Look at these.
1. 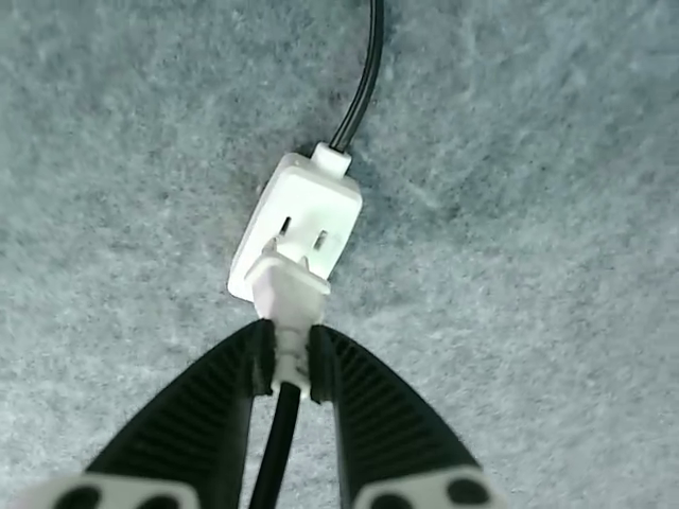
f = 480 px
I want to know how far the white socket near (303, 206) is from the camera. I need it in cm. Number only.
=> 15.4
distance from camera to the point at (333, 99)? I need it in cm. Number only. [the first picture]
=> 17.1
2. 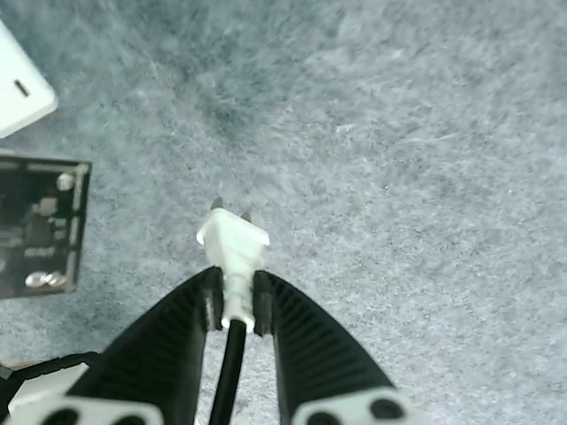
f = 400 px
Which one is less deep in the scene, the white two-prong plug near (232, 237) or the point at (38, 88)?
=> white two-prong plug near (232, 237)
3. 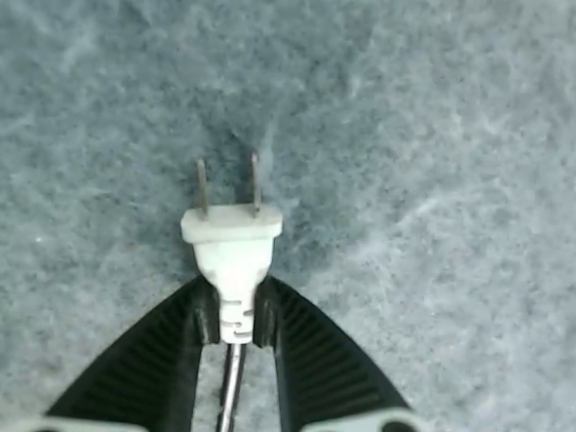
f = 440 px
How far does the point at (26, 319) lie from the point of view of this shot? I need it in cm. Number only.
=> 13.8
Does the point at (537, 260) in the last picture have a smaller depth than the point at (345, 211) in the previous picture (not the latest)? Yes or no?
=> yes
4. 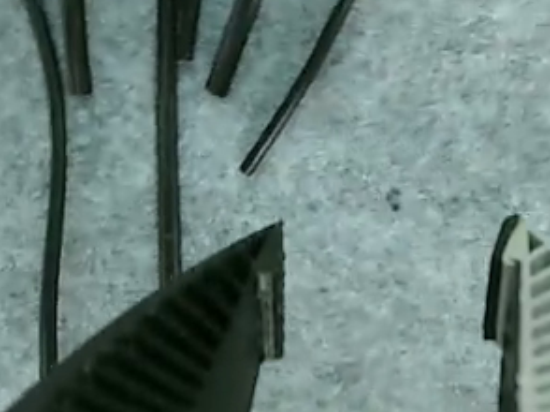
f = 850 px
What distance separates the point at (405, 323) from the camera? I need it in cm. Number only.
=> 18.2
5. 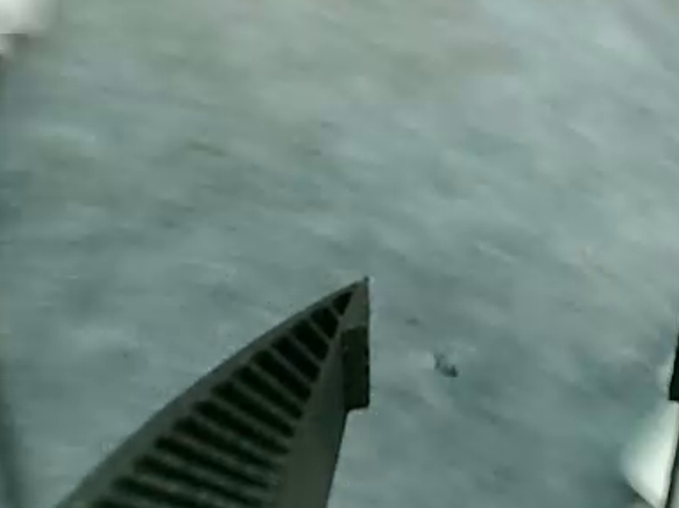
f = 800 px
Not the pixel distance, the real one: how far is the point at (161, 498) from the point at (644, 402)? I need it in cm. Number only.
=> 13.0
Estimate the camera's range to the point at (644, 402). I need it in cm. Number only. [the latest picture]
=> 18.4
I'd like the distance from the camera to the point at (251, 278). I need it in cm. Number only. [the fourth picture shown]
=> 12.0
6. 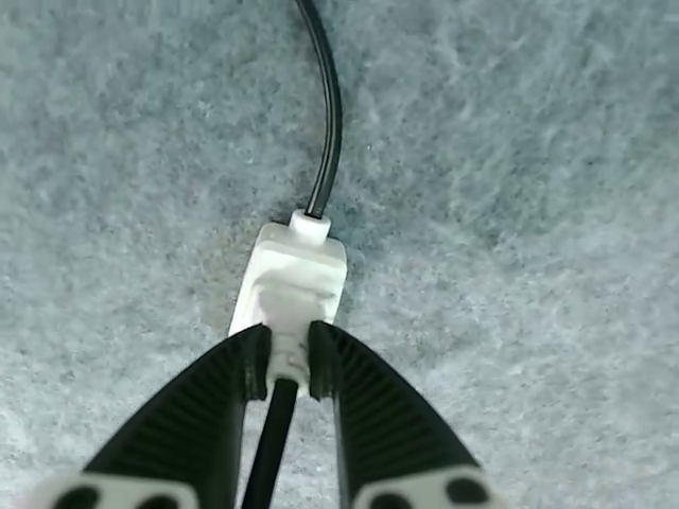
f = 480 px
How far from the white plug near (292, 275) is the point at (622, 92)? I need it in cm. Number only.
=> 9.6
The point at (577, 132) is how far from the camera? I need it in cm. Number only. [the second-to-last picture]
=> 19.7
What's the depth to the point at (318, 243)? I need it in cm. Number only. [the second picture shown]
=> 20.4
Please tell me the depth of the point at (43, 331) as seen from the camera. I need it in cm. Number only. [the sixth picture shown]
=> 16.3
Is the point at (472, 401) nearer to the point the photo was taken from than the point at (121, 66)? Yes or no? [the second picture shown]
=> no
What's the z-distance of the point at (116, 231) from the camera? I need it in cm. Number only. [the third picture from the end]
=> 19.1
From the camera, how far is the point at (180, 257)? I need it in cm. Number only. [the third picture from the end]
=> 18.8
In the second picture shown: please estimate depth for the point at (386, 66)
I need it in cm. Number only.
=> 16.4
